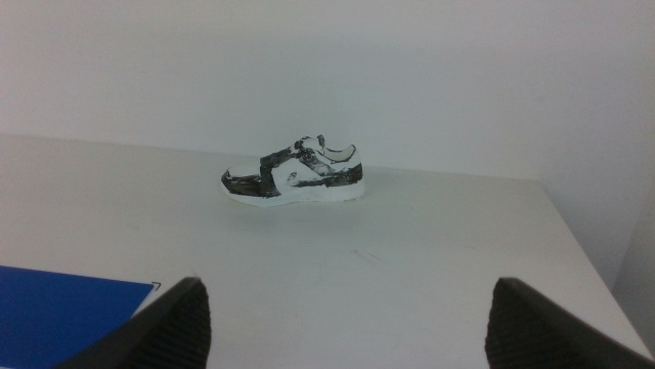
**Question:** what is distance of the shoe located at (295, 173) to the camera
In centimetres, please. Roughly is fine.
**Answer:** Approx. 52 cm

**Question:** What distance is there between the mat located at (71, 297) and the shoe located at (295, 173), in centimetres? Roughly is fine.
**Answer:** Approx. 25 cm

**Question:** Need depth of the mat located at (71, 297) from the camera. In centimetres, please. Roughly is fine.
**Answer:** Approx. 37 cm

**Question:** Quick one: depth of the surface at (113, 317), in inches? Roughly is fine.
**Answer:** Approx. 14 in

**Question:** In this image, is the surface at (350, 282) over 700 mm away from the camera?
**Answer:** No

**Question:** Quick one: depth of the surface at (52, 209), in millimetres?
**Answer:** Approx. 513 mm

